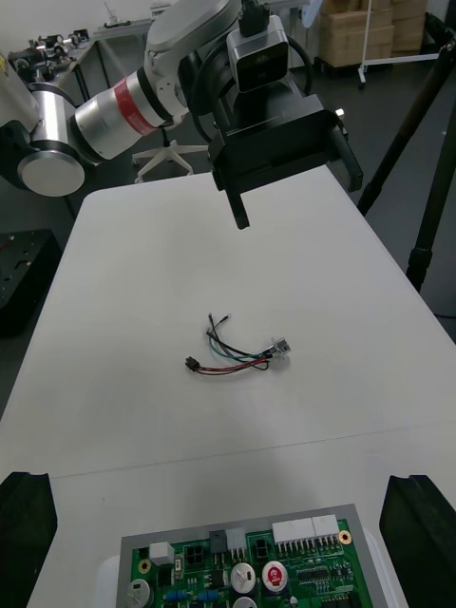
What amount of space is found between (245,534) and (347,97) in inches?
164.48

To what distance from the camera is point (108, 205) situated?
1087 millimetres

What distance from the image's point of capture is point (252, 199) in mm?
1004

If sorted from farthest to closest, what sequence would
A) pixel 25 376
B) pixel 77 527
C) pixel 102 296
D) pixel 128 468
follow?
pixel 102 296
pixel 25 376
pixel 128 468
pixel 77 527

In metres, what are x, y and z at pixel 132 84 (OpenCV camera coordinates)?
(-0.102, -0.251, 0.420)

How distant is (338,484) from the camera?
0.448m

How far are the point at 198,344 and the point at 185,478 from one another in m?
0.228

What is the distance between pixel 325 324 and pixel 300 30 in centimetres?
463.2

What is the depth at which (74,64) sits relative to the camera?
293.6 centimetres

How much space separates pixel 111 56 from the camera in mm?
3894

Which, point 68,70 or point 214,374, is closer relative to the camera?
point 214,374

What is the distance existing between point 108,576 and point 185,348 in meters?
0.357

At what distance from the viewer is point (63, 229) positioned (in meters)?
2.448

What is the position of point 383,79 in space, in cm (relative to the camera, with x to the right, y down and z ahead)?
(169.5, -238.6, 389.9)

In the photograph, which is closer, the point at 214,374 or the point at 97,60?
the point at 214,374

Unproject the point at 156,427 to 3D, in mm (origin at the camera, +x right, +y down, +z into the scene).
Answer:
(-96, 177, 537)

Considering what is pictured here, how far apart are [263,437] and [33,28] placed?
15.796 feet

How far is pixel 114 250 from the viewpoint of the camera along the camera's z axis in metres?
0.901

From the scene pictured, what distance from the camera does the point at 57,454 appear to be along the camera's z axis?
0.526 m

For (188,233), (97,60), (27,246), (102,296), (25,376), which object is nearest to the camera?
(25,376)

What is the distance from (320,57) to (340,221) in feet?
14.066

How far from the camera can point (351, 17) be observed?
3.640m

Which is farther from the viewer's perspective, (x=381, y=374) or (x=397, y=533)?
(x=381, y=374)
